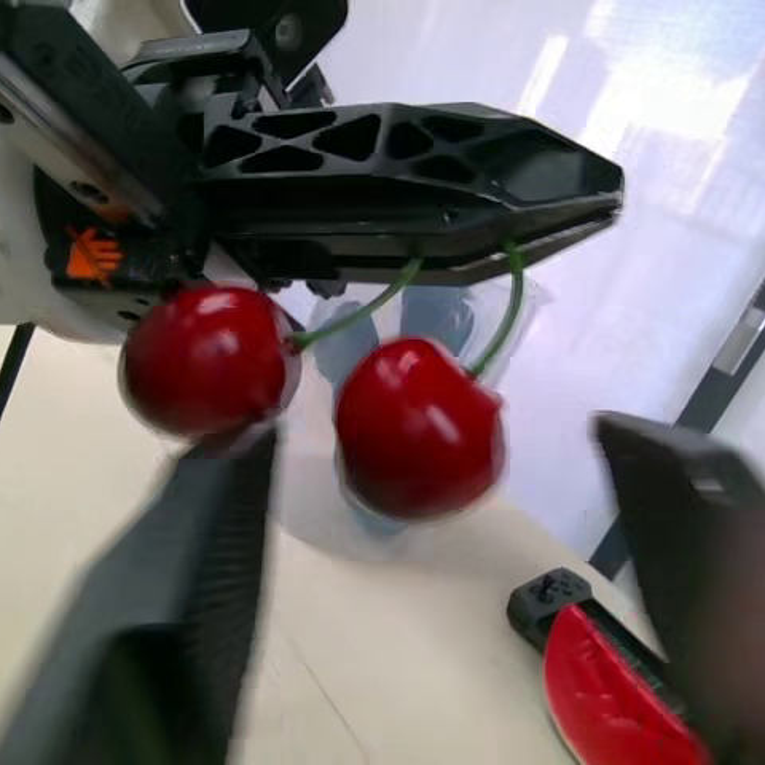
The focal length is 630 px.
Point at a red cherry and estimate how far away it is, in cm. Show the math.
Location: (419, 429)
Opposite edges: (348, 378), (482, 494)
Apparent span = sqrt((482 - 348)**2 + (494 - 378)**2) = 177 px
True span ~ 2.8 cm
Depth = focal length * true span / apparent span = 630 * 2.8 / 177 = 10.0 cm
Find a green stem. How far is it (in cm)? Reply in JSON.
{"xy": [512, 251], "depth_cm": 10.3}
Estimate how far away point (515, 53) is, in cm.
92.5
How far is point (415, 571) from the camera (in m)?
0.524
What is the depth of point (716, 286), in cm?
72.2
